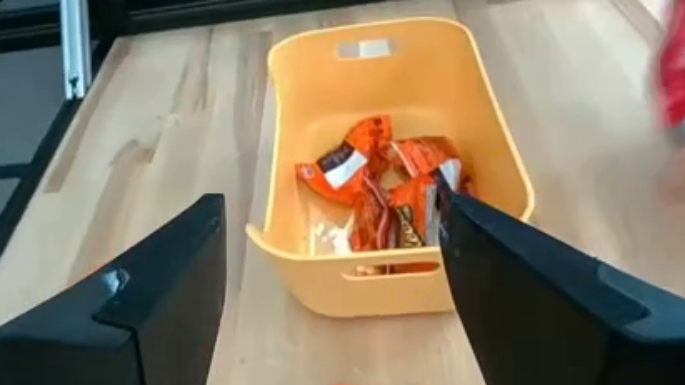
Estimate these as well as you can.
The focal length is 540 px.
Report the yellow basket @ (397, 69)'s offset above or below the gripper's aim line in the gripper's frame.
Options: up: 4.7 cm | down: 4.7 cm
down: 4.7 cm

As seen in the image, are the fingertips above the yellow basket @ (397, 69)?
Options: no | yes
no

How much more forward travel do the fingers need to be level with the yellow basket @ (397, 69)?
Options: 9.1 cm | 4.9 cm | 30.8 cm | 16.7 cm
30.8 cm

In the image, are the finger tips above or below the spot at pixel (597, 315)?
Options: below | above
above

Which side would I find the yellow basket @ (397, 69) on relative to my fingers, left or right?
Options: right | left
right

